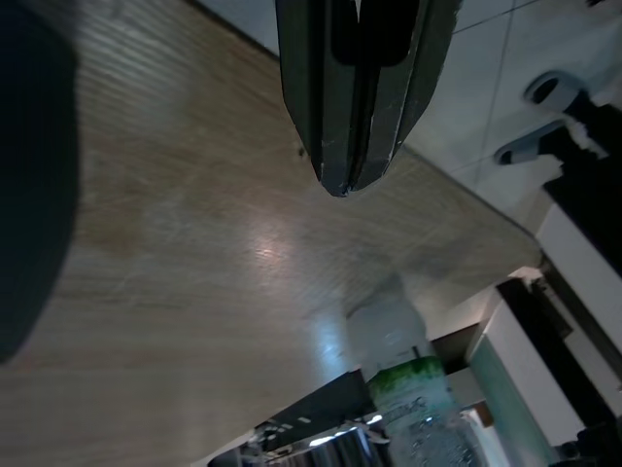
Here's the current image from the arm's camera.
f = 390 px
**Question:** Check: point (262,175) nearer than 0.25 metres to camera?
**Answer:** yes

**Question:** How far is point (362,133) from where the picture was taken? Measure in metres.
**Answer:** 0.08 metres

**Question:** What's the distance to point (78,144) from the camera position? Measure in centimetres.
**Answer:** 12 centimetres

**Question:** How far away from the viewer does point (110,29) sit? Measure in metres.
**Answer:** 0.10 metres

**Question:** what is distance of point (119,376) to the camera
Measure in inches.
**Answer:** 11 inches

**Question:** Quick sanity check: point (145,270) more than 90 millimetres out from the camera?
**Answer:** yes

